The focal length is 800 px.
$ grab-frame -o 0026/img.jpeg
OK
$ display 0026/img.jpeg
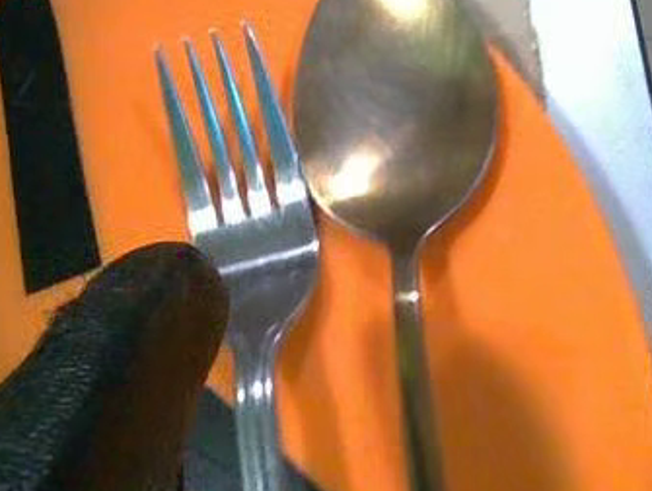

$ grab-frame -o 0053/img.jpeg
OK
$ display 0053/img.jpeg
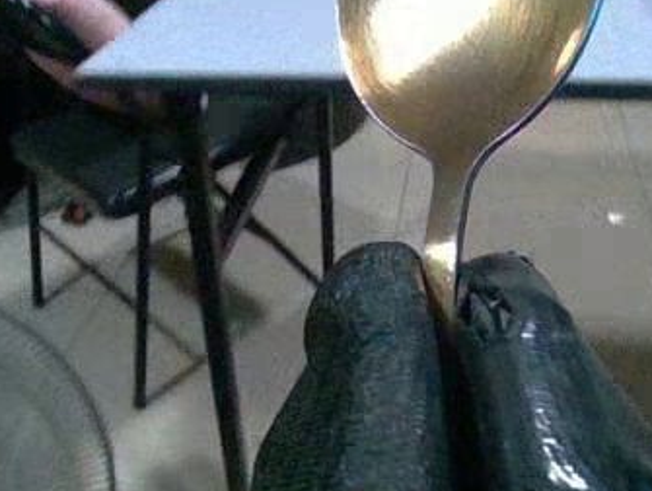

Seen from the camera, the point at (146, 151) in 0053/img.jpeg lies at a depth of 41.7 inches.
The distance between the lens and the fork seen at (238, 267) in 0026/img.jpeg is 5.7 inches.
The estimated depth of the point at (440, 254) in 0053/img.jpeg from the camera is 3.8 inches.
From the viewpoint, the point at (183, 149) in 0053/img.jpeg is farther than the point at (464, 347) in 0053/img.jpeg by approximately 25.3 inches.
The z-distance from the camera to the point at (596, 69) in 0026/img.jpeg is 6.2 inches.
